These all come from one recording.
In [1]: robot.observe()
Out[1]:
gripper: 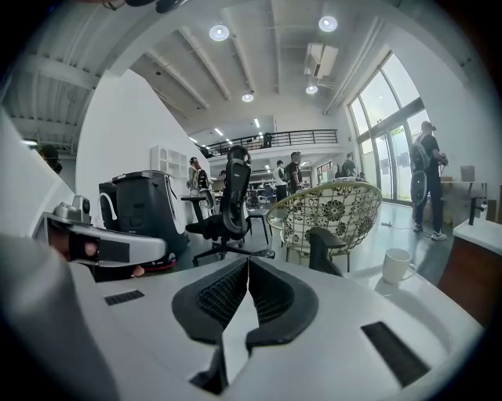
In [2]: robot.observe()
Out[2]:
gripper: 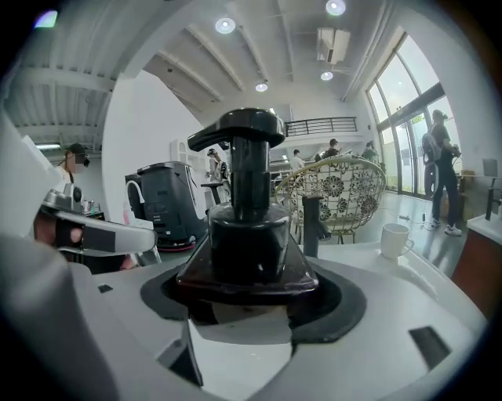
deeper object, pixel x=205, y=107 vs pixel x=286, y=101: Pixel x=205, y=107
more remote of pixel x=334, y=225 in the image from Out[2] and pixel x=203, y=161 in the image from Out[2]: Pixel x=203, y=161 in the image from Out[2]
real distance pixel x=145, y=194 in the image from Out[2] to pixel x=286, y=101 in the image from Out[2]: 20 feet
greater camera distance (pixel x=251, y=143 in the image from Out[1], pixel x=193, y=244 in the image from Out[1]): Pixel x=251, y=143 in the image from Out[1]
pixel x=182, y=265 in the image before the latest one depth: 3 feet
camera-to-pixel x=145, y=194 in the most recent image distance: 4 feet
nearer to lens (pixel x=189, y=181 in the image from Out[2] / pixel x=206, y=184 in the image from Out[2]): Pixel x=206, y=184 in the image from Out[2]
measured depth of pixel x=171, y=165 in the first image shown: 8 feet
